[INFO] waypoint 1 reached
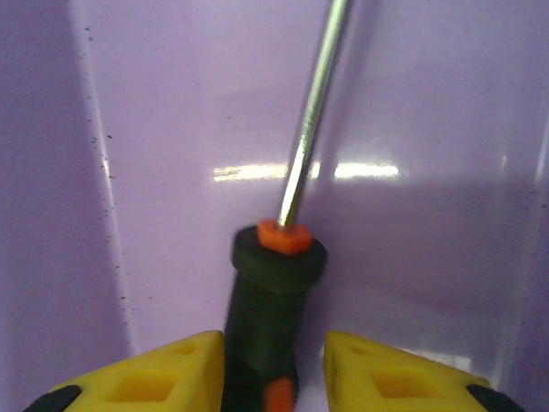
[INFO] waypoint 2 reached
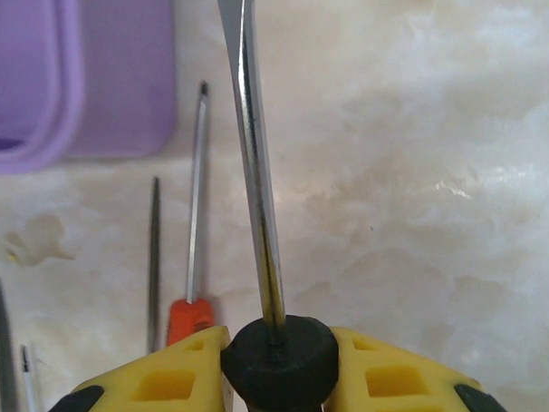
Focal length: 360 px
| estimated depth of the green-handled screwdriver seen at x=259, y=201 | 6.9 cm |
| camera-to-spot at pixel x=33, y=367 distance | 20.0 cm |
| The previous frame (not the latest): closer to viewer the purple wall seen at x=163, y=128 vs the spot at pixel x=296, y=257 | The spot at pixel x=296, y=257 |
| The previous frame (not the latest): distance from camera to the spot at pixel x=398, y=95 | 9.1 cm |
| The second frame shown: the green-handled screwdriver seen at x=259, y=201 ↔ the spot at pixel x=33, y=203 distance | 17.5 cm |
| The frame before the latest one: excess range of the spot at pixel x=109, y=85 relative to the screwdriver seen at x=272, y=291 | 4.3 cm |
